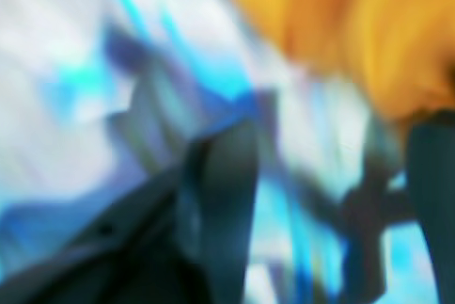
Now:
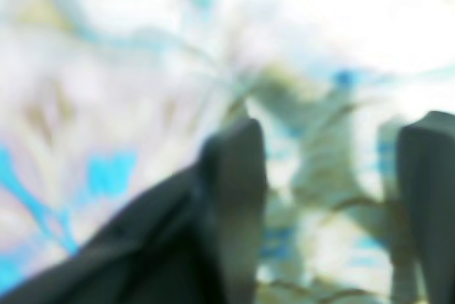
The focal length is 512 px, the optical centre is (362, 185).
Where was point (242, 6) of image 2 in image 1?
out of view
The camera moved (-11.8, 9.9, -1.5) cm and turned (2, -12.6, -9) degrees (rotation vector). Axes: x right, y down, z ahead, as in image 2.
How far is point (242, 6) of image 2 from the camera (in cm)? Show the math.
In image 1: out of view, so can't triangulate
Depth ~ 13.6 cm
